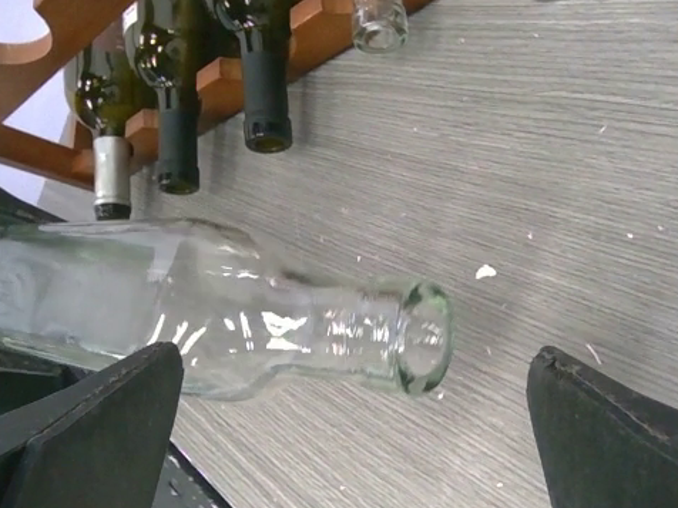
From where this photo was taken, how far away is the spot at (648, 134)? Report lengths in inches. Somewhere near 10.0 in.
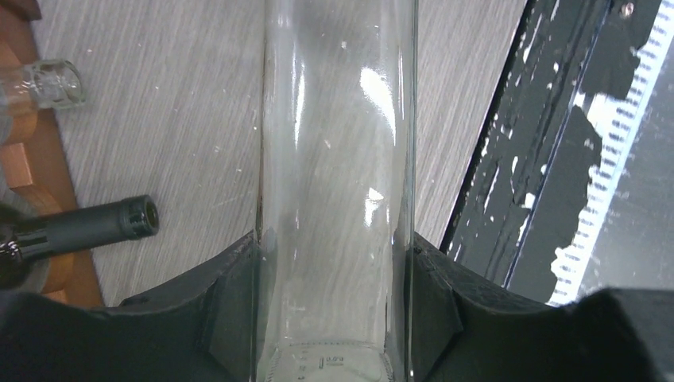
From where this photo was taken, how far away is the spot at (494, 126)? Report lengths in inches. Somewhere near 11.2 in.
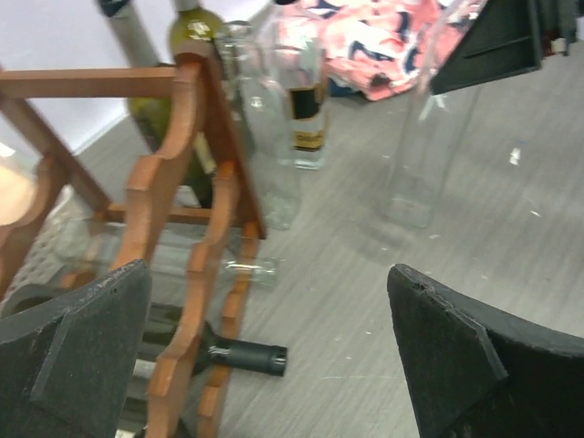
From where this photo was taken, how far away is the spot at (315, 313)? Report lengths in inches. Somewhere near 17.4 in.
